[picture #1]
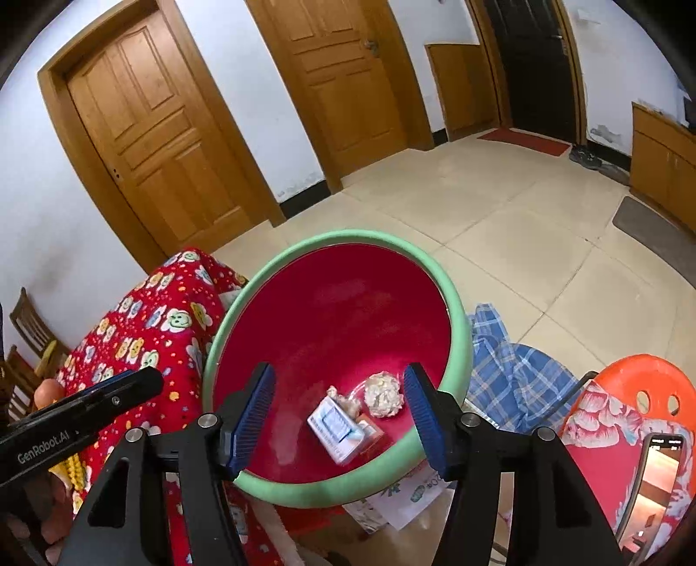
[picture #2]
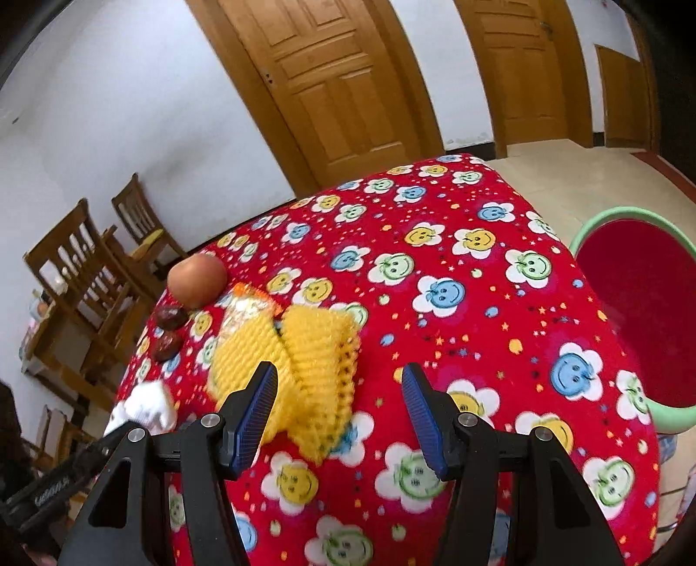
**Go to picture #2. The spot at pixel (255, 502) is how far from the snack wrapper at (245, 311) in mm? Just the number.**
139

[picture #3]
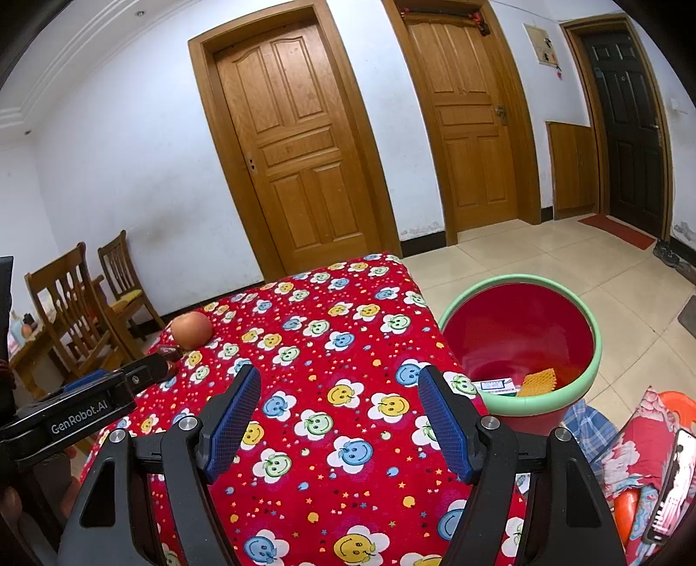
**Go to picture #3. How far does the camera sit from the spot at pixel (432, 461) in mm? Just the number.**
173

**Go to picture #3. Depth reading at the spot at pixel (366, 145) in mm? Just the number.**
1479

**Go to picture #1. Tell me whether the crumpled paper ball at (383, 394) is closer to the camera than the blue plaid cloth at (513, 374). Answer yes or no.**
yes

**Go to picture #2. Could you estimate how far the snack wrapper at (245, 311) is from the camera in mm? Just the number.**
196

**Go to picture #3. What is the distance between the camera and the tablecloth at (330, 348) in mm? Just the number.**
333

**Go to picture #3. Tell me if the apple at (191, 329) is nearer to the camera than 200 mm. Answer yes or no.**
no

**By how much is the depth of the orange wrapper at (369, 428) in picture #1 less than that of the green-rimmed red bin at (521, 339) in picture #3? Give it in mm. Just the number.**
73

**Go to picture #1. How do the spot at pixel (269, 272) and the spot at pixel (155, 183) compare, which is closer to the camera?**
spot at pixel (269, 272)

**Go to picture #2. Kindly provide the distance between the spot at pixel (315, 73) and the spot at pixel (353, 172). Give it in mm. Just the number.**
753

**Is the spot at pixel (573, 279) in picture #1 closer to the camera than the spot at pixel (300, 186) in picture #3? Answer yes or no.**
yes

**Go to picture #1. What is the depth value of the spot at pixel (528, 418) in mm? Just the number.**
445

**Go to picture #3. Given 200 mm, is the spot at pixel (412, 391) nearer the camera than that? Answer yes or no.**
no

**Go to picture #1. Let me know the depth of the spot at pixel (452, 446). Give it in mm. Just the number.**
68

